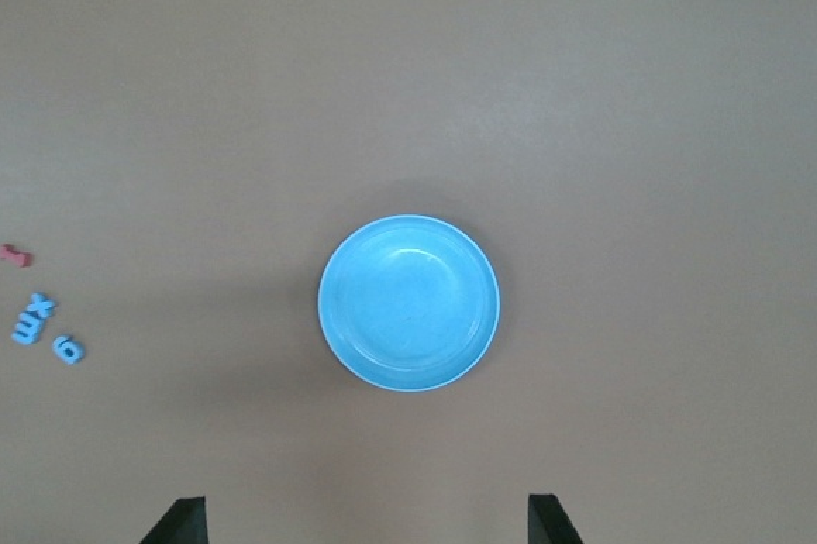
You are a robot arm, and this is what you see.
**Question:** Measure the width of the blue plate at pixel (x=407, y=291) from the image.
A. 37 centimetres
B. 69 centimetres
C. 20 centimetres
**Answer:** C

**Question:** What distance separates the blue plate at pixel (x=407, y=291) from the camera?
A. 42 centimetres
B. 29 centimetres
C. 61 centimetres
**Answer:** C

